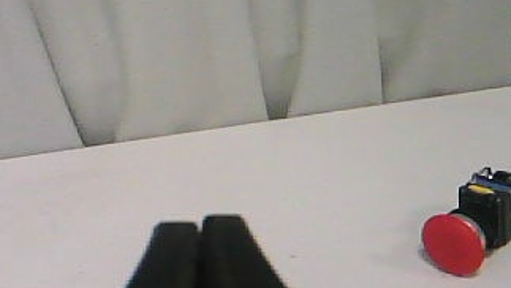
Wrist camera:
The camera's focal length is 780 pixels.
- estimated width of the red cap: 3.3 centimetres.
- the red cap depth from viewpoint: 43.5 centimetres.
